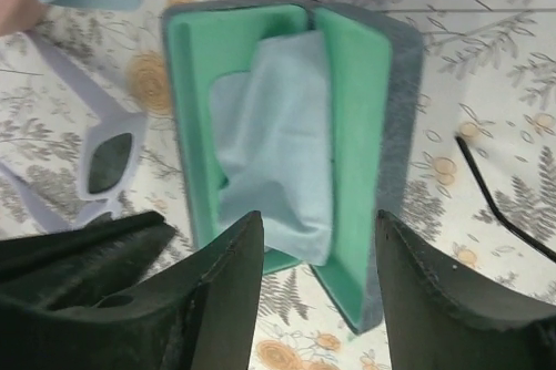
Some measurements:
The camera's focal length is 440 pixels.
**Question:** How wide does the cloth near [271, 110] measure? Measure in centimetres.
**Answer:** 5.8 cm

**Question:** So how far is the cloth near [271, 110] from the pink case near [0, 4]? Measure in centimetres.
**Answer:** 16.7 cm

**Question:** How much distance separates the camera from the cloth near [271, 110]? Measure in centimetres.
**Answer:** 20.9 cm

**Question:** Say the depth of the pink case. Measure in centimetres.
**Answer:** 23.7 cm

